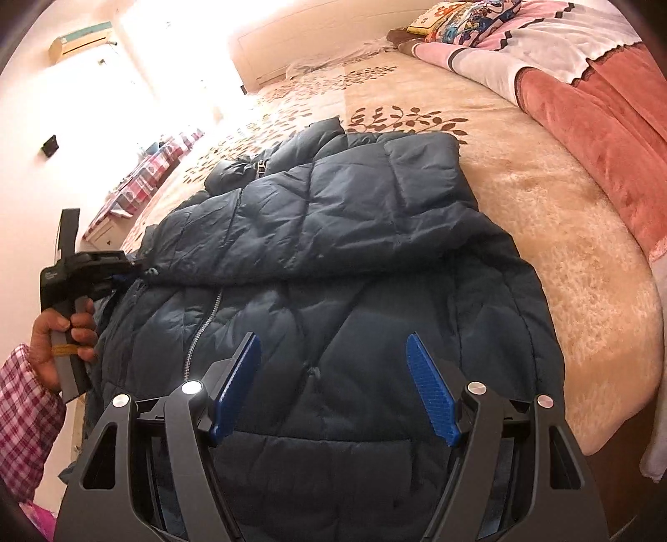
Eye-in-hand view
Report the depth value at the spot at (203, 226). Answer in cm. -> Its depth is about 29.6 cm.
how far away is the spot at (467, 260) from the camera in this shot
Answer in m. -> Somewhere near 0.172 m.
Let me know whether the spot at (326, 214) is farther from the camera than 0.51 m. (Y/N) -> N
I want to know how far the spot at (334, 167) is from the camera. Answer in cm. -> Its depth is about 26.2 cm.
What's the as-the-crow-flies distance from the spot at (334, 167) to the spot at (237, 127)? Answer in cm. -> It's about 75.0 cm.
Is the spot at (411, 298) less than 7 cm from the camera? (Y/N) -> N
